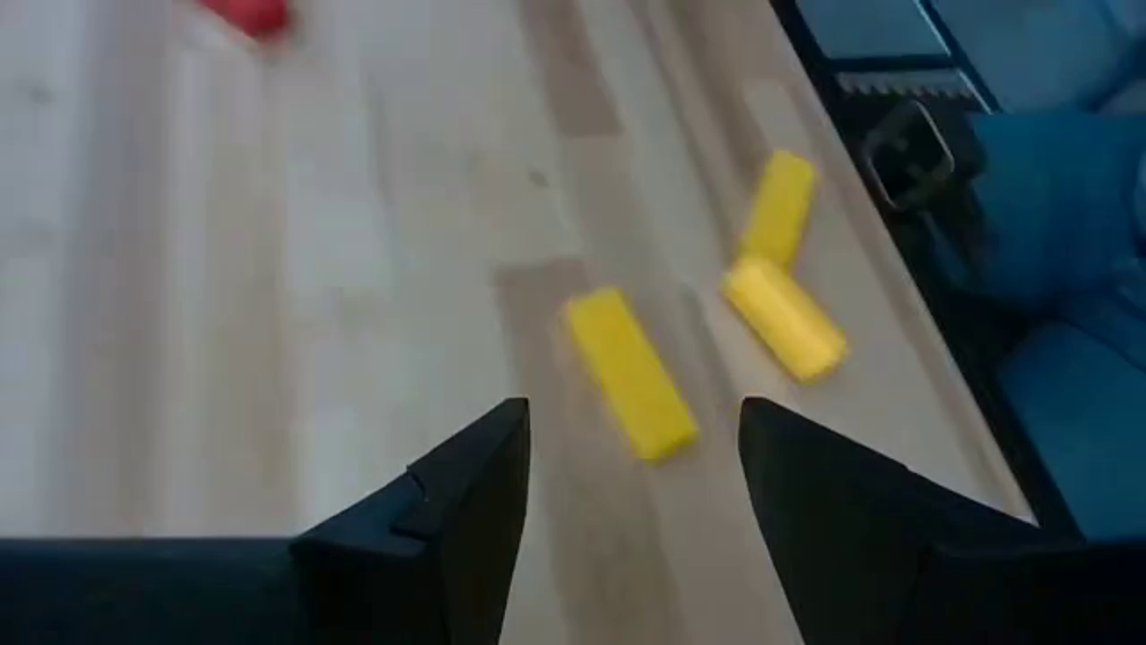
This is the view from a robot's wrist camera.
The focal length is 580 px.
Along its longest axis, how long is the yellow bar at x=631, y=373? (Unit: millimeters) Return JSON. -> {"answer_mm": 77}
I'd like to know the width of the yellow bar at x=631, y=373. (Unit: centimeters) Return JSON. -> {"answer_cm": 2.9}
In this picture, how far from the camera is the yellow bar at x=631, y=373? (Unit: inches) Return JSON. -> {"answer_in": 9.7}
